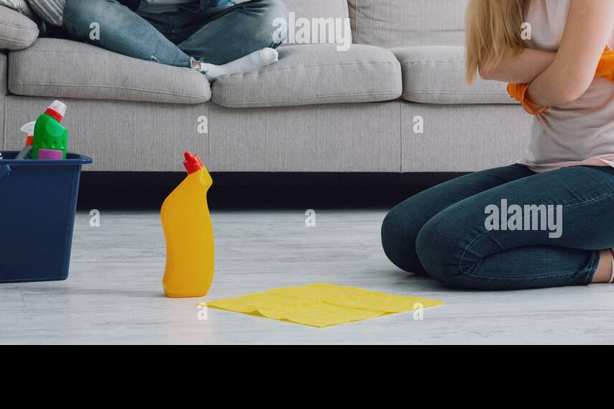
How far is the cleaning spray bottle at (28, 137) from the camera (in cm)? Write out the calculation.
Opposite edges: (28, 122), (23, 159)
Physical span ≈ 7.1 cm
Span in pixels = sqrt((28 - 23)^2 + (159 - 122)^2) = 37 px
Focal length ≈ 980 px
Distance = focal length * physical span / span in pixels = 980 * 7.1 / 37 = 188.1 cm
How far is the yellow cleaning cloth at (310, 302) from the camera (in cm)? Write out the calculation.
Opposite edges: (205, 305), (441, 305)
Physical span ≈ 39.0 cm
Span in pixels = 441 - 205 = 236 px
Distance = focal length * physical span / span in pixels = 980 * 39.0 / 236 = 161.9 cm
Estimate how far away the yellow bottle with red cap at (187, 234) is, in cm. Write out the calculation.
Opposite edges: (185, 152), (189, 298)
Physical span ≈ 25.0 cm
Span in pixels = sqrt((189 - 185)^2 + (298 - 152)^2) = 146 px
Distance = focal length * physical span / span in pixels = 980 * 25.0 / 146 = 167.8 cm
